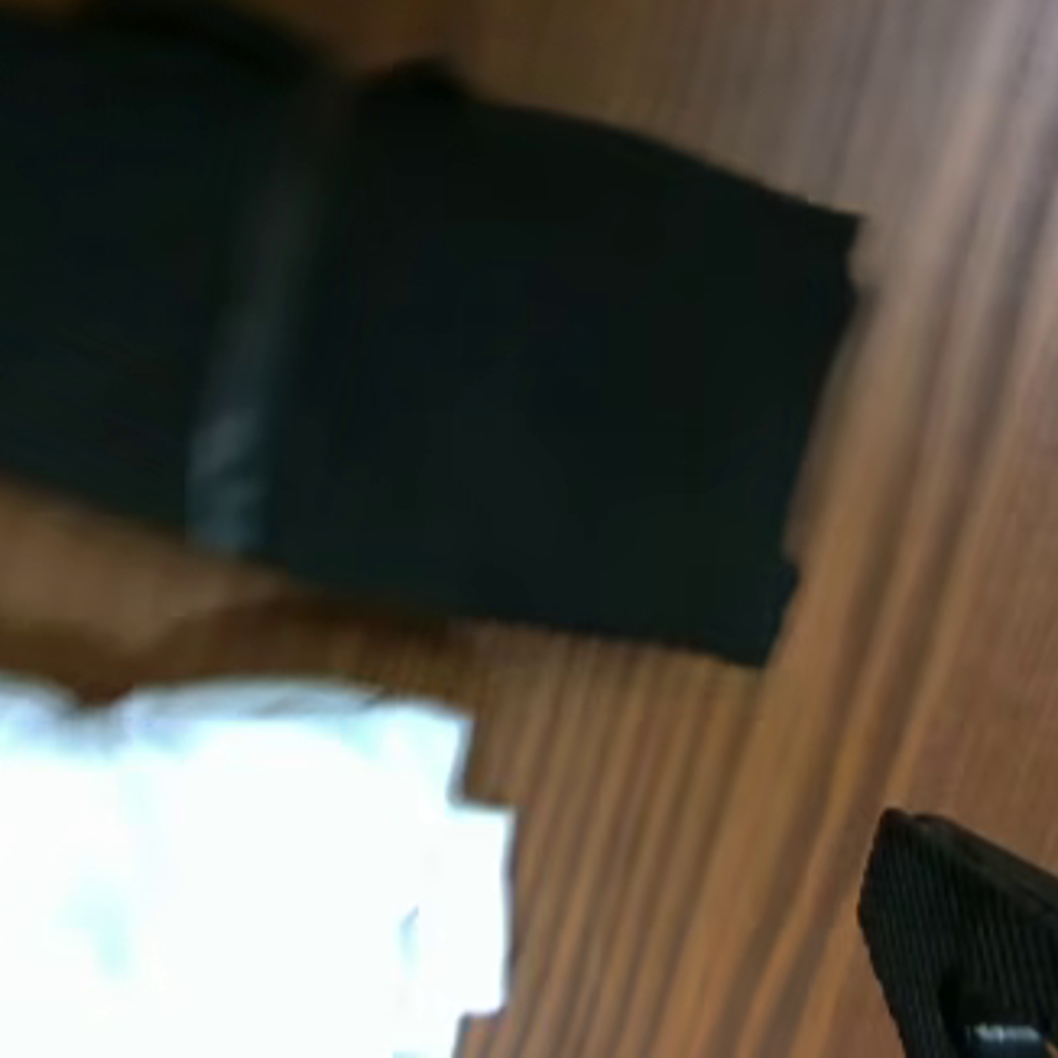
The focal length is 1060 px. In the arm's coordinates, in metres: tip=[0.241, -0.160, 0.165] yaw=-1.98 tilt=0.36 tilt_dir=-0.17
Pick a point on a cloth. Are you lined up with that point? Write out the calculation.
Cloth: pixel (368, 322)
Spot straight below the gripper: (441, 585)
Offset right in the image: about -0.015 m
Offset up in the image: about 0.055 m
Image right, in the arm's axes = (cos(yaw), sin(yaw)) = (cos(-1.98), sin(-1.98)) = (-0.398, -0.917)
Image up, in the arm's axes = (-sin(yaw), cos(yaw)) = (0.917, -0.398)
Move = offset right * image right + offset up * image up = -0.015 * (-0.398, -0.917) + 0.055 * (0.917, -0.398) = (0.056, -0.008) m
New position = tip + move = (0.241, -0.160) + (0.056, -0.008) = (0.297, -0.168) m
Length of the move = sqrt(0.056^2 + (-0.008)^2) = 0.057 m
Lined up (within 0.02 m)? 0.057 >= 0.02, so no
